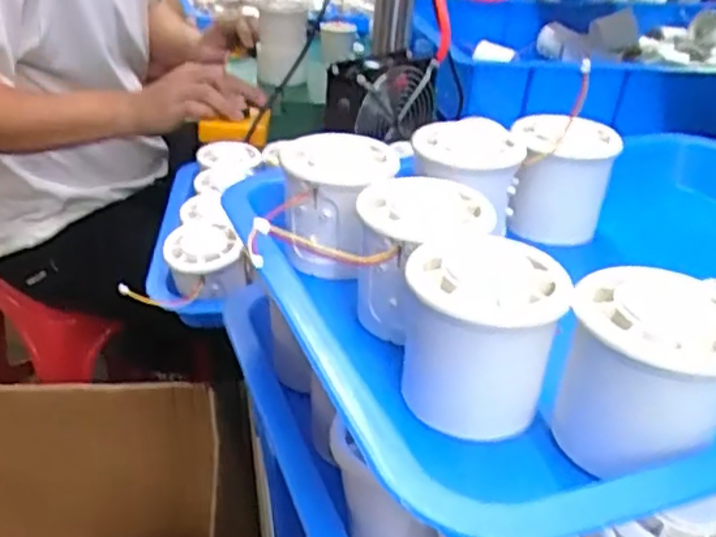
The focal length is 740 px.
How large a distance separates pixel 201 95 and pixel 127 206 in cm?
34.6

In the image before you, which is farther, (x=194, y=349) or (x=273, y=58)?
(x=194, y=349)

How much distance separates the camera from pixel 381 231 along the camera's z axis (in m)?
0.302

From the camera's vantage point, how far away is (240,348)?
0.372 meters

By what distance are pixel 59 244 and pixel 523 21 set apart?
0.795 m

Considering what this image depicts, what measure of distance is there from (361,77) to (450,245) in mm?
477

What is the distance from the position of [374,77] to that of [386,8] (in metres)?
0.193

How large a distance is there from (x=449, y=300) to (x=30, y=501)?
37.60 inches

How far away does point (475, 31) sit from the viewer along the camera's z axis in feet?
3.660

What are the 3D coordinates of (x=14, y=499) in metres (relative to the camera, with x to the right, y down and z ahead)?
(-0.477, 0.322, 1.011)

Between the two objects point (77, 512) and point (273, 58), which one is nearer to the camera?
point (273, 58)

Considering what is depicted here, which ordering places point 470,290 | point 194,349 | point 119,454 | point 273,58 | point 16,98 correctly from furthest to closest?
point 194,349 → point 119,454 → point 273,58 → point 16,98 → point 470,290

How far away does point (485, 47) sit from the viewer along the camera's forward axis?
1135 mm

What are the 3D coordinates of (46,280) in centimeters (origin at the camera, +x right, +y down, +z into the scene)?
(-42.5, 1.7, 99.4)

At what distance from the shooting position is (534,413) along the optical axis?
277 mm

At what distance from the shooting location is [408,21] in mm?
908

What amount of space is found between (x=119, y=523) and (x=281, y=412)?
2.629 ft

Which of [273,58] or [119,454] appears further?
[119,454]

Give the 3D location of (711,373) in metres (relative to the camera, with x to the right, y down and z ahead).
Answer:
(0.105, 0.031, 0.229)

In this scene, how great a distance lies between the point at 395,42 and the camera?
91.8 centimetres

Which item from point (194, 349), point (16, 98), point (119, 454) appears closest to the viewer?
point (16, 98)

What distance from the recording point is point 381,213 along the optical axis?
0.311m

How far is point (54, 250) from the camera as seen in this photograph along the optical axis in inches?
38.96
